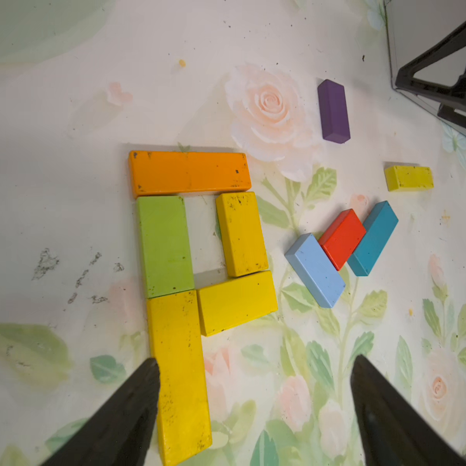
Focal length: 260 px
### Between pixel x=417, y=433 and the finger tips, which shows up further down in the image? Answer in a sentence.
In the image, pixel x=417, y=433 appears further down.

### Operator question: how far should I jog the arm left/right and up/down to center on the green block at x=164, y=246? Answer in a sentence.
You point straight at the green block at x=164, y=246 after moving 6.1 centimeters to the left and 0.1 centimeters up.

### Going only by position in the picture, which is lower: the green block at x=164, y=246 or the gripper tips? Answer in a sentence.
In the picture, the gripper tips appear lower than the green block at x=164, y=246.

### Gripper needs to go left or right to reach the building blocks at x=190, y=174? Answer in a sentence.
Aligning the TCP with the building blocks at x=190, y=174 requires a shift to the left.

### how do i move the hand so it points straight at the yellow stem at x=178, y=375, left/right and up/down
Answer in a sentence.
The horizontal and vertical correction to target the yellow stem at x=178, y=375 is 4.9 centimeters to the left and 6.1 centimeters down.

